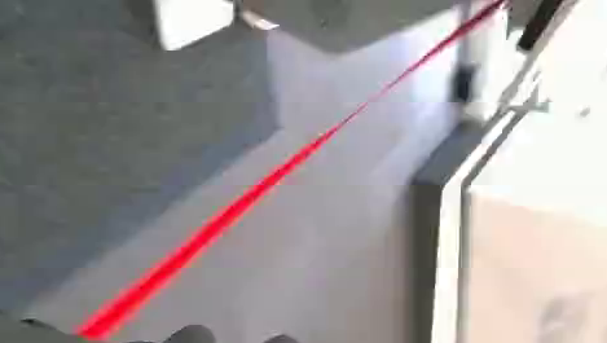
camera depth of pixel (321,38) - 119.8 centimeters
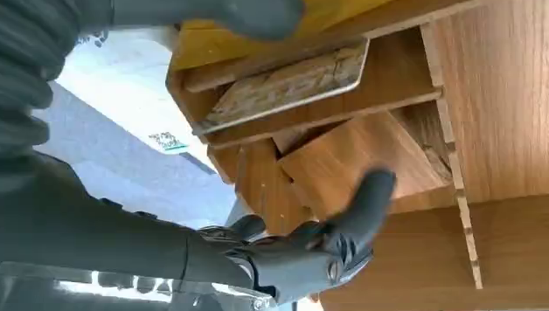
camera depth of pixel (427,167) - 19.3 centimeters
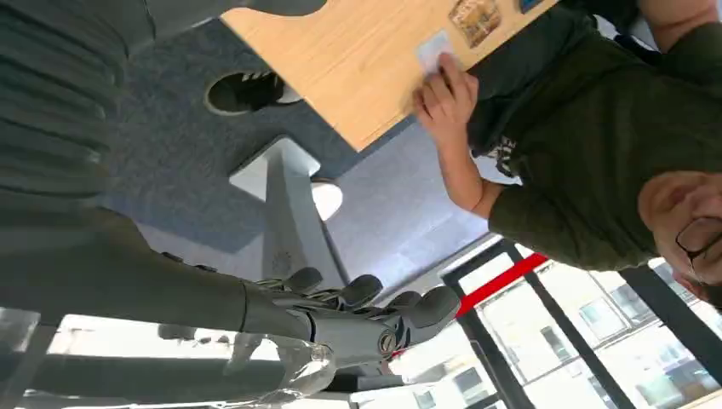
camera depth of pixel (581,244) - 70.6 centimeters
